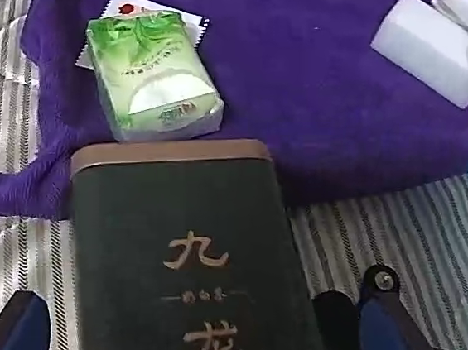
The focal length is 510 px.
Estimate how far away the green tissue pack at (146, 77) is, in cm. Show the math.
Physical span ≈ 5.4 cm
Edges: (98, 88), (202, 65)
Span in pixels = √((202 - 98)² + (88 - 65)²) = 107 px
Distance from the camera = focal length × physical span / span in pixels = 510 × 5.4 / 107 = 25.7 cm
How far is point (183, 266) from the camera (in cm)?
16.2
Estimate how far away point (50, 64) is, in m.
0.240
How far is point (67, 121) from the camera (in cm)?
21.9
